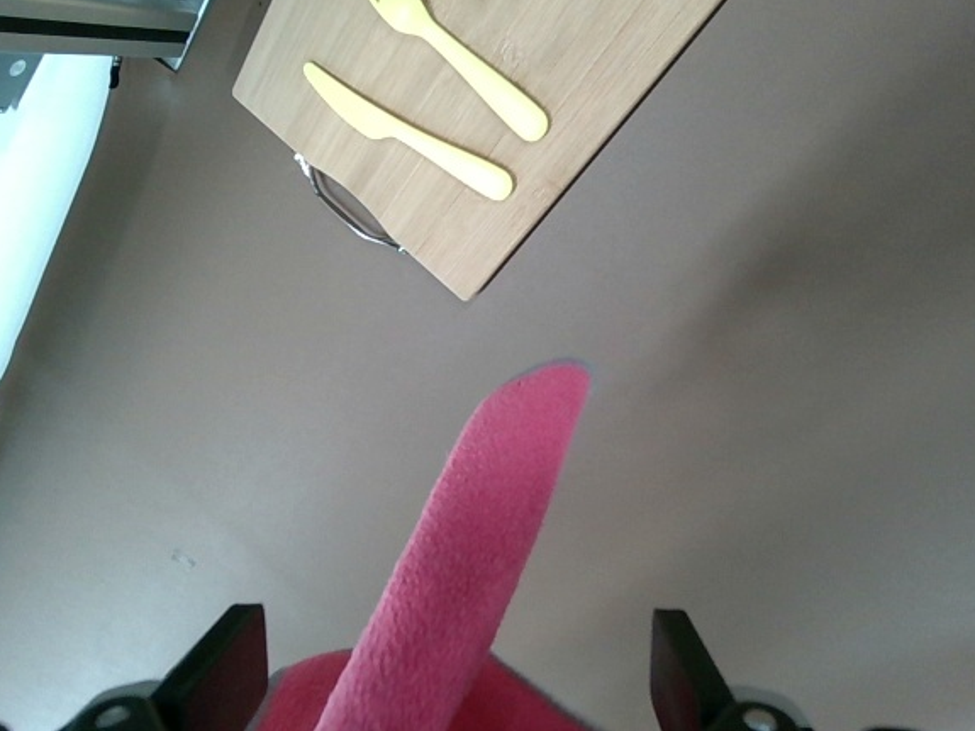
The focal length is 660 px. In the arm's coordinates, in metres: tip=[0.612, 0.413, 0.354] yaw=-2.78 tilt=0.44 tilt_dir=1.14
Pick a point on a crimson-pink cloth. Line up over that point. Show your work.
Crimson-pink cloth: at (426, 711)
Spot straight below the gripper: (483, 584)
Error right in the image ~ -0.002 m
Error up in the image ~ -0.010 m
Image right, in the arm's axes = (cos(yaw), sin(yaw)) = (cos(-2.78), sin(-2.78)) = (-0.935, -0.354)
Image up, in the arm's axes = (-sin(yaw), cos(yaw)) = (0.354, -0.935)
Move = error right * image right + error up * image up = -0.002 * (-0.935, -0.354) + (-0.010) * (0.354, -0.935) = (-0.002, 0.010) m
Goal = tip + move = (0.612, 0.413) + (-0.002, 0.010) = (0.610, 0.423) m
Distance to move = sqrt((-0.002)**2 + 0.010**2) = 0.010 m
Lined up to begin with (within 0.02 m)? 0.010 < 0.02, so yes
